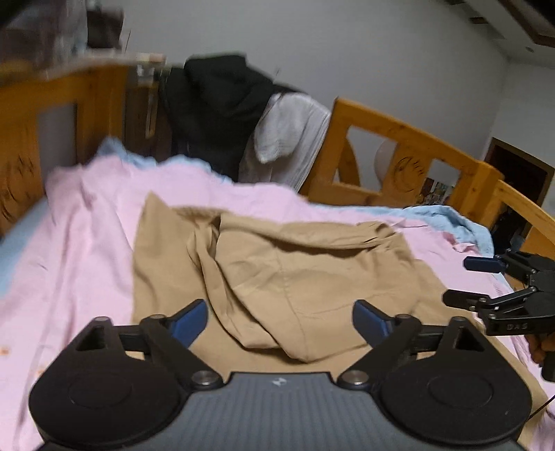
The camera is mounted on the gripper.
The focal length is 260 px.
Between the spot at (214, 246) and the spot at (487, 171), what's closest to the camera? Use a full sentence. Comparing the spot at (214, 246) with the spot at (487, 171), the nearer to the camera is the spot at (214, 246).
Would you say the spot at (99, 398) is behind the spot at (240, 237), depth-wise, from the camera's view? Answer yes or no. No
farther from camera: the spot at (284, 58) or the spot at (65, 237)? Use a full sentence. Between the spot at (284, 58) and the spot at (65, 237), the object deeper in the scene is the spot at (284, 58).
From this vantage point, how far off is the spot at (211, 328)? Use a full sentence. From where the picture was taken, the spot at (211, 328) is about 21.0 centimetres away.
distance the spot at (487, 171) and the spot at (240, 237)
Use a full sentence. A straight line from the spot at (487, 171) to the spot at (240, 237) would be 73.1 centimetres long.
